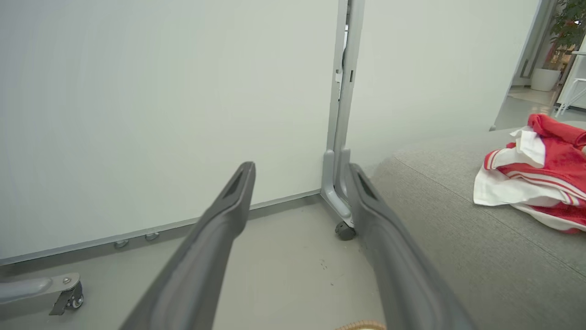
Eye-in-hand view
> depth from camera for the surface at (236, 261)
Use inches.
Approximately 25.0 inches
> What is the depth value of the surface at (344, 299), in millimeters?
Approximately 547 millimeters
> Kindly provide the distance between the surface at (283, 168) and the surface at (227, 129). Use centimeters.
Approximately 22.1 centimeters
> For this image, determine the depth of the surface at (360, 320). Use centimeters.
Approximately 50.4 centimeters
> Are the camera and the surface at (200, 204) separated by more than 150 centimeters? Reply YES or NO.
NO
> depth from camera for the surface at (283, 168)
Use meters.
Approximately 0.734 meters
